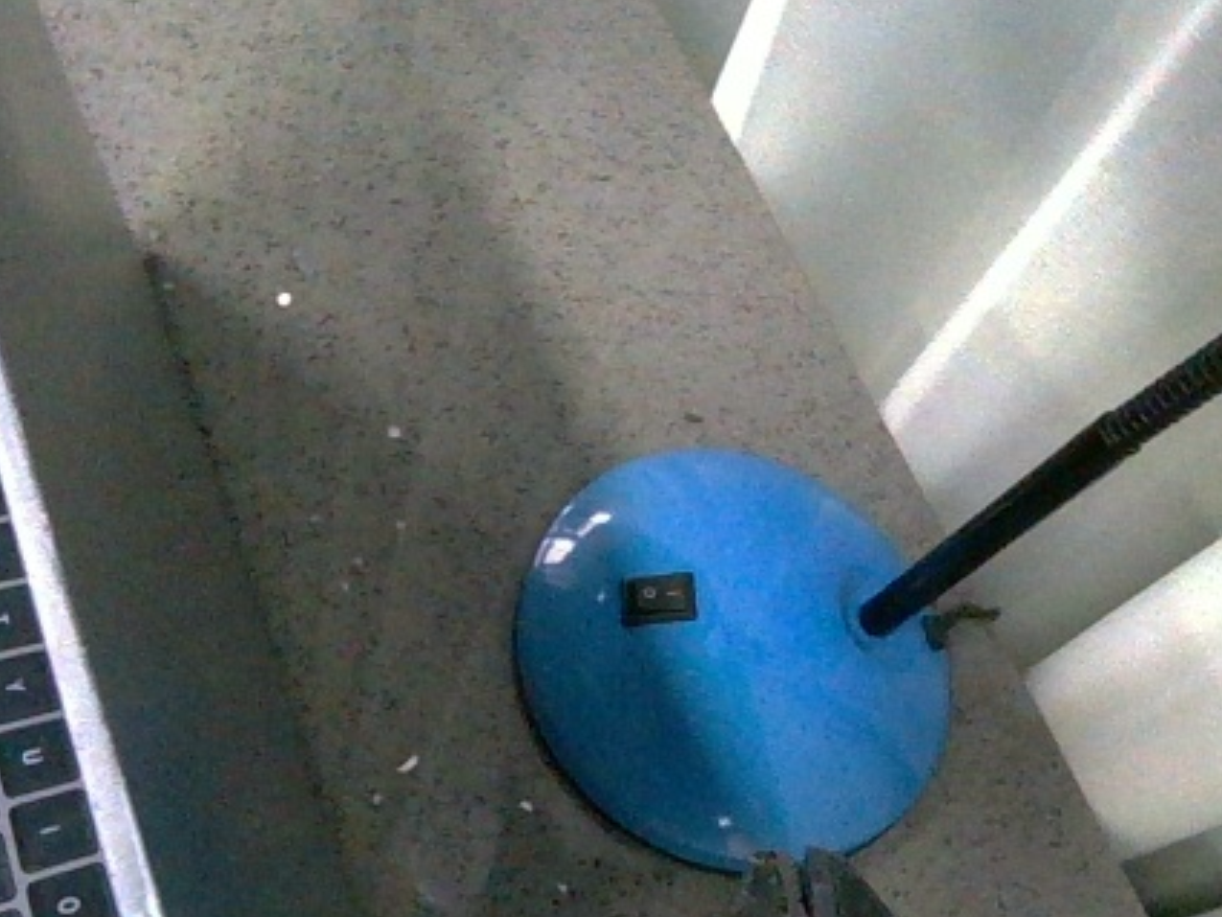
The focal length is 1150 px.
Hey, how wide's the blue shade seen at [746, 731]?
0.137 m
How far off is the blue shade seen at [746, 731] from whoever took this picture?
0.323 m
